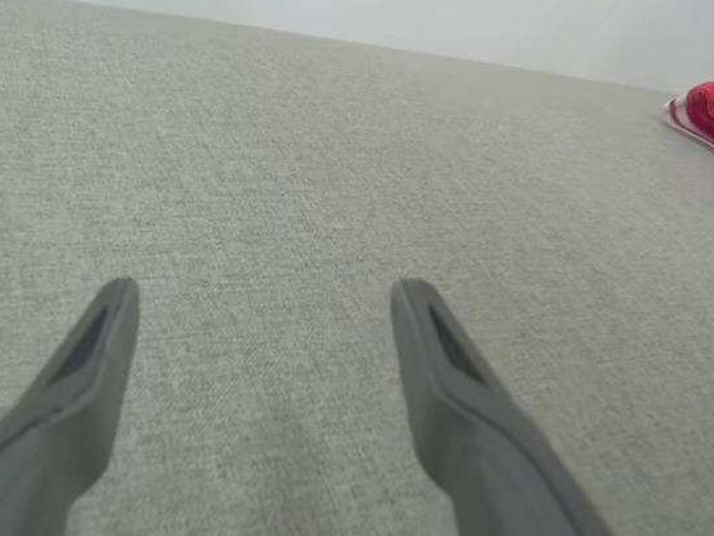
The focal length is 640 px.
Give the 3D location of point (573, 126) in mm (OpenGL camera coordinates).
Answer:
(110, 73, -346)

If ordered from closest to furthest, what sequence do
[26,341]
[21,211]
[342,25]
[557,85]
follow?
1. [26,341]
2. [21,211]
3. [557,85]
4. [342,25]

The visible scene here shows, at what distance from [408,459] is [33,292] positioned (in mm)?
86

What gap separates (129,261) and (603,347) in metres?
0.133

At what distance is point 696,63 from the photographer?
0.785 meters

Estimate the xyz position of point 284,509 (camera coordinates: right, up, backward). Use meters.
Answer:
(-0.013, -0.044, -0.113)

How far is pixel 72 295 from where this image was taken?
0.420 feet

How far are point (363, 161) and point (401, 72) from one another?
0.398ft

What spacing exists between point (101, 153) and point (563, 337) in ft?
0.457

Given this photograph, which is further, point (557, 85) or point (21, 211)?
point (557, 85)

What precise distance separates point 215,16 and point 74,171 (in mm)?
350

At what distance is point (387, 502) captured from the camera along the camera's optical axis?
122 mm

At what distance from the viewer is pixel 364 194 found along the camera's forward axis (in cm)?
20.4

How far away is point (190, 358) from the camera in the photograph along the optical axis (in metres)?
0.128

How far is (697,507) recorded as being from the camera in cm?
15.6

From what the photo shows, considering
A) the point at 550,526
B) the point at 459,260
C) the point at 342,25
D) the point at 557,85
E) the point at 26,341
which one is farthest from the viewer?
the point at 342,25

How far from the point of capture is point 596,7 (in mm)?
656

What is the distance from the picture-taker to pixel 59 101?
0.611 ft

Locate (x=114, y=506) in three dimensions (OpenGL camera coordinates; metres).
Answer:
(-0.040, -0.040, -0.100)

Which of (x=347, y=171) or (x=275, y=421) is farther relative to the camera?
(x=347, y=171)

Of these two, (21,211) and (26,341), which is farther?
(21,211)

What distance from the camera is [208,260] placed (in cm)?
15.2

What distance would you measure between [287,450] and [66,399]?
58 mm
